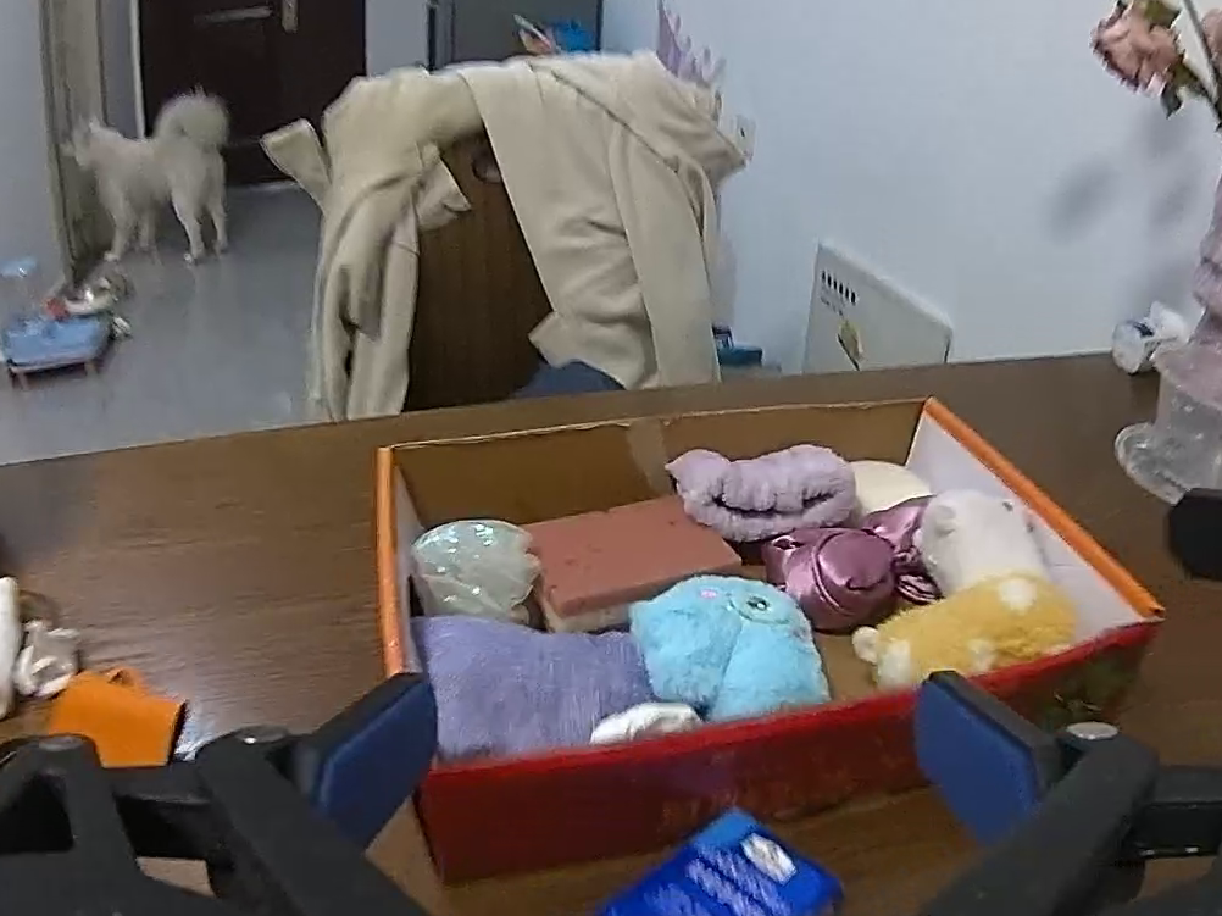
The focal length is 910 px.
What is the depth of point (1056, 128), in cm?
101.2
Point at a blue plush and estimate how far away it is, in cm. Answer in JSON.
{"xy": [726, 644], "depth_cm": 38.9}
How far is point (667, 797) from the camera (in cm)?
31.5
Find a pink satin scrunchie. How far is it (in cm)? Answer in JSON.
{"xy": [834, 575], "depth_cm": 43.5}
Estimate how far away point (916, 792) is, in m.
0.37
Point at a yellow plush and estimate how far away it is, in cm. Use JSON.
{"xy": [976, 638], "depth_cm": 37.6}
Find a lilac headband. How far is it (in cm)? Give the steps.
Position in the image: (768, 486)
Edge pixels: (681, 499), (856, 489)
Apparent size = sqrt((856 - 681)^2 + (499 - 489)^2) = 175 px
Actual size: about 9.7 cm
Distance from the camera = focal length * actual size / apparent size = 910 * 9.7 / 175 = 50.4 cm
